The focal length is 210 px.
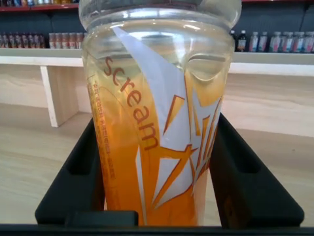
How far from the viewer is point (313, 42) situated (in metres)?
1.430

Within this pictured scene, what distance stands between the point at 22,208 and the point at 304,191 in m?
0.381

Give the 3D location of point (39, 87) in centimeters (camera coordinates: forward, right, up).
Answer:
(55.2, -31.8, 8.2)

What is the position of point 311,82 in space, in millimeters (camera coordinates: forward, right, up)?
(377, 259, 60)

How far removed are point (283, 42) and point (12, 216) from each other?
171.3cm

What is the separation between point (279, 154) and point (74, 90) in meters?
0.458

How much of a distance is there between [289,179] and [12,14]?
250.9cm

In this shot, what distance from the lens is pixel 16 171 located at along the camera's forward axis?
32.2 centimetres

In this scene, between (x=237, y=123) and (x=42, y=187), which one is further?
(x=237, y=123)

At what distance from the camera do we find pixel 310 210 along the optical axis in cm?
28.2

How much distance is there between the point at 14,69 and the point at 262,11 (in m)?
1.642

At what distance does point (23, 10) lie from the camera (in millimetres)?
1770

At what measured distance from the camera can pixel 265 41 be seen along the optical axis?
5.065ft

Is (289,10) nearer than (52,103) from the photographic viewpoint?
No

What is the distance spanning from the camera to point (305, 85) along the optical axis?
1.250 ft

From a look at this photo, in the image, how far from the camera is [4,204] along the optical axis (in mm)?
264

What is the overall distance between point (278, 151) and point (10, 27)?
251.6 cm

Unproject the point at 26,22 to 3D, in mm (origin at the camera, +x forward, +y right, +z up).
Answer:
(1964, -1260, 928)

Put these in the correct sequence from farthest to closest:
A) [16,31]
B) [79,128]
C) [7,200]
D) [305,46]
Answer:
[16,31] → [305,46] → [79,128] → [7,200]

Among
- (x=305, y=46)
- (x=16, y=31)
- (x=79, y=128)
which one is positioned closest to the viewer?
(x=79, y=128)

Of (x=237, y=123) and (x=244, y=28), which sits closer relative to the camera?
(x=237, y=123)

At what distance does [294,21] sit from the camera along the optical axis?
1.546 metres

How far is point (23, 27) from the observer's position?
6.558ft
